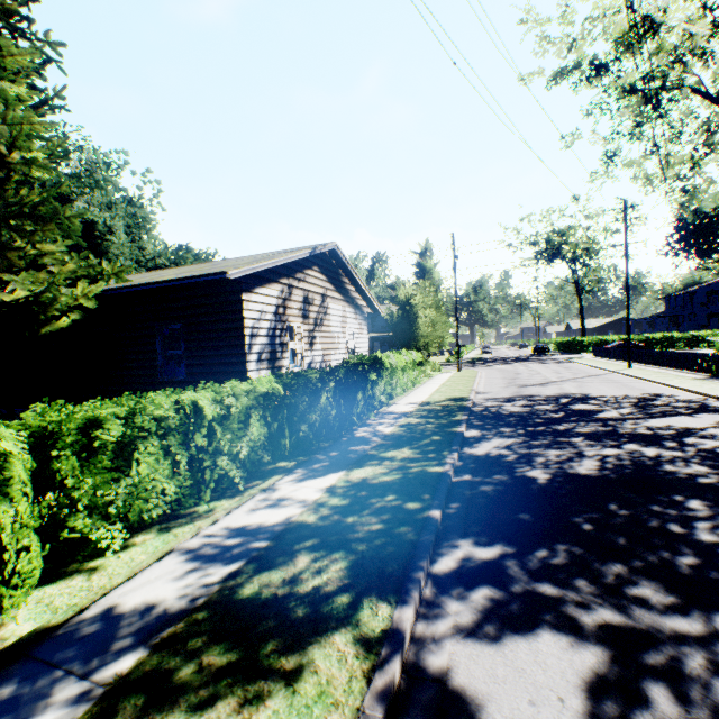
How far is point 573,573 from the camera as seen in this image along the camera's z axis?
13.2 ft

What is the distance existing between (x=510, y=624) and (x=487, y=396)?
14.8 m

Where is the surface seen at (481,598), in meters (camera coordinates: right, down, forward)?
(1.26, 2.48, 3.73)

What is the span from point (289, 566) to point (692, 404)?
49.9 feet

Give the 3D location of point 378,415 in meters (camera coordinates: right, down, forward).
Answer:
(0.69, 2.08, 13.42)

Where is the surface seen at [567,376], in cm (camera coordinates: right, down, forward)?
(1363, 114, 2352)

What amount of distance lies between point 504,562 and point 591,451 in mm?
5299

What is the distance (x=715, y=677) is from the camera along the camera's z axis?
273 centimetres

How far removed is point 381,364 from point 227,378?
641 cm

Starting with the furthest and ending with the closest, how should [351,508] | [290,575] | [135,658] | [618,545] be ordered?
[351,508] → [618,545] → [290,575] → [135,658]

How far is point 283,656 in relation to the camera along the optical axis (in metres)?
3.01

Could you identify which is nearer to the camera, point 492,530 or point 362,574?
point 362,574

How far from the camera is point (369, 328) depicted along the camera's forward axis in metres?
61.6

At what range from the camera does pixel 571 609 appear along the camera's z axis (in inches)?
138

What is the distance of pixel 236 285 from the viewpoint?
9.47m

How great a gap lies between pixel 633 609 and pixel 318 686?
9.94ft

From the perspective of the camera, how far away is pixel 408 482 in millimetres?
6668

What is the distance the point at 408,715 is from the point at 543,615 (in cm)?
166

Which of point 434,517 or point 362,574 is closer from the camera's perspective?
point 362,574

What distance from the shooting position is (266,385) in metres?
7.89

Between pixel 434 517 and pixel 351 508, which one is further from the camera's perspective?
pixel 351 508

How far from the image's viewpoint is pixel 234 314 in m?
9.53

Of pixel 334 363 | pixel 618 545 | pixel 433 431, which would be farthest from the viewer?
pixel 334 363
